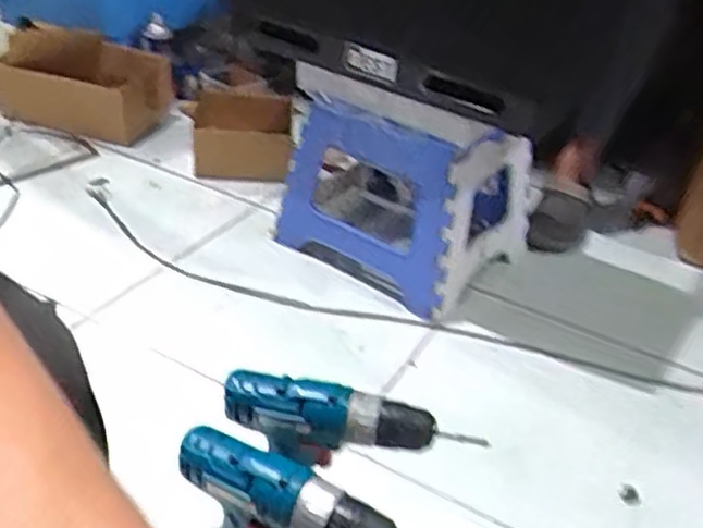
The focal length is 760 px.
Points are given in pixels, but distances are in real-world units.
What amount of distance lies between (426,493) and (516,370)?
0.269 metres

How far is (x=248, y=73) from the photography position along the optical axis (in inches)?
63.74

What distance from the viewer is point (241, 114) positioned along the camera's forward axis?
4.933ft

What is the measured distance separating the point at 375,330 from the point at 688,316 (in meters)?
0.500

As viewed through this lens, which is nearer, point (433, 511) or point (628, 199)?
point (433, 511)

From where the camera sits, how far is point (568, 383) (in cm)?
103.5

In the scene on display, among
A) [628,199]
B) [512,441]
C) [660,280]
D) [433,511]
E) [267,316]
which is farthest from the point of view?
[628,199]

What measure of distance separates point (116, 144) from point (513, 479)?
970 millimetres

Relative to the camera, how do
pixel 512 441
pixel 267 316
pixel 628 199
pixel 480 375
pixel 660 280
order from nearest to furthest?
pixel 512 441 < pixel 480 375 < pixel 267 316 < pixel 660 280 < pixel 628 199

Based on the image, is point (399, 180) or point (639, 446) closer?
point (639, 446)

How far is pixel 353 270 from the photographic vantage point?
116.4 cm

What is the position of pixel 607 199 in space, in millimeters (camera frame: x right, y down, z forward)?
(490, -123, 1461)

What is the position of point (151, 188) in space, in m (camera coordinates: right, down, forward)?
(-0.352, -0.132, 1.338)

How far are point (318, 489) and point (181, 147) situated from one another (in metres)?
0.963

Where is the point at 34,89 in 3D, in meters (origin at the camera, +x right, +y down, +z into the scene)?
(-0.609, -0.334, 1.455)

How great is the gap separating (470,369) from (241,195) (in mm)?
538

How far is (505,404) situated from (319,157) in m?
0.442

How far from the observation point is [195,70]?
1588 mm

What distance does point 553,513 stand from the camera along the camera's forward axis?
0.828 metres

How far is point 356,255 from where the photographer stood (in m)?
1.149

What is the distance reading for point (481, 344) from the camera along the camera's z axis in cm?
107.1

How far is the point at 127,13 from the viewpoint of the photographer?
4.941 ft

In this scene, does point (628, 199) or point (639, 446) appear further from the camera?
point (628, 199)
